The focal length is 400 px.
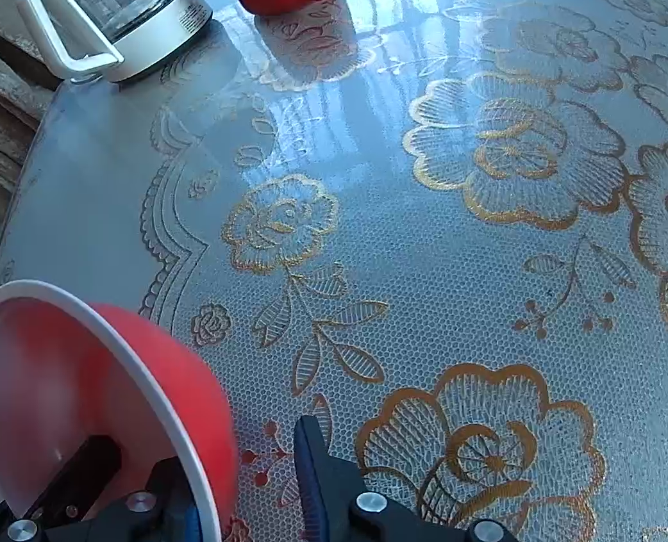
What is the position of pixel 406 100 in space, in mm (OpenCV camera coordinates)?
(42, -93, 200)

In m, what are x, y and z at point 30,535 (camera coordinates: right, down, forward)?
(-0.057, 0.051, 0.046)

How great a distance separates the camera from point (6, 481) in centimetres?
9.5

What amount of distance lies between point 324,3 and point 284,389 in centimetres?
31.4

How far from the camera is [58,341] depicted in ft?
0.392

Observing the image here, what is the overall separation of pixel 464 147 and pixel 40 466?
234mm

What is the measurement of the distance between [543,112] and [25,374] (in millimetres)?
266

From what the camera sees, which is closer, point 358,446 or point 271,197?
point 358,446

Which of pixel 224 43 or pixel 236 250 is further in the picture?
pixel 224 43

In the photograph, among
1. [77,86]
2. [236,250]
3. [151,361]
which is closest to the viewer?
[151,361]

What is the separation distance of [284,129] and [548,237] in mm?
149

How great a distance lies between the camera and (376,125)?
19.6cm

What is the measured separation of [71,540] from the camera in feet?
0.173

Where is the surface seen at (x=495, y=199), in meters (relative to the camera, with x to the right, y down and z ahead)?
(0.070, -0.032, 0.158)

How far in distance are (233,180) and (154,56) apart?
8.22 inches

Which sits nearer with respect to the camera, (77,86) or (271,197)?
(271,197)

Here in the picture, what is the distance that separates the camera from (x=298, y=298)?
162mm

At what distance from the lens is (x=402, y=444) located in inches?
4.87

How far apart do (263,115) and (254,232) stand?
0.290ft

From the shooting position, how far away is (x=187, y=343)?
0.166 meters

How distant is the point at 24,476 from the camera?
10.3 cm

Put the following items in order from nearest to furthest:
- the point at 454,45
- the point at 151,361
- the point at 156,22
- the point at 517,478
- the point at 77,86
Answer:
1. the point at 151,361
2. the point at 517,478
3. the point at 454,45
4. the point at 156,22
5. the point at 77,86

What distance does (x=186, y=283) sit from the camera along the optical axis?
183 millimetres
